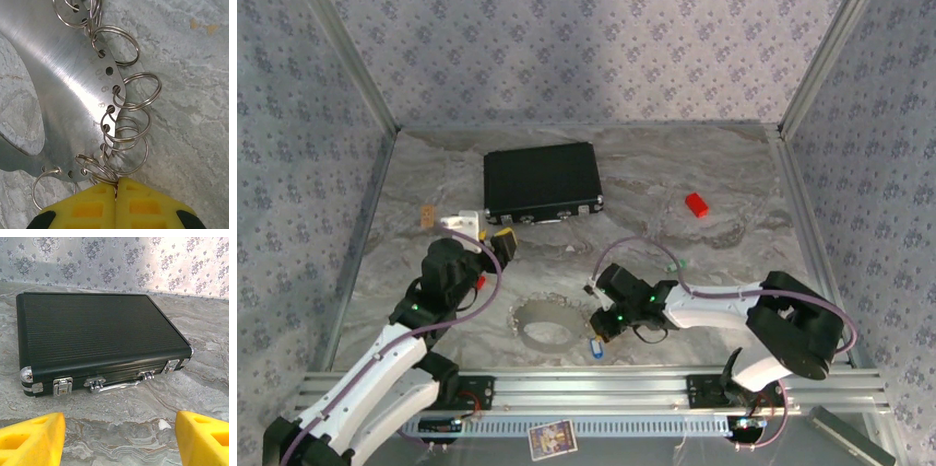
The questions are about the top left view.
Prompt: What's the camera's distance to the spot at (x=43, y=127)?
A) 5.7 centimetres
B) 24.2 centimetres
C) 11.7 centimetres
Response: C

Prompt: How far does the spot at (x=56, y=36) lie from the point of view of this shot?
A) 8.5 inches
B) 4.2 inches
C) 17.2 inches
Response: B

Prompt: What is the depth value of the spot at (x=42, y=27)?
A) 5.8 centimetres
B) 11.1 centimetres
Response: B

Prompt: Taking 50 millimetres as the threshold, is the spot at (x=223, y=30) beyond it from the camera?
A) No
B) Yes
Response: B

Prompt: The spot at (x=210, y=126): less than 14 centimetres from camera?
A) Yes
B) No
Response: A

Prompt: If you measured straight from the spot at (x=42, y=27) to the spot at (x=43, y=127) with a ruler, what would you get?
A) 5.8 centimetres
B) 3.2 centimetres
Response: A

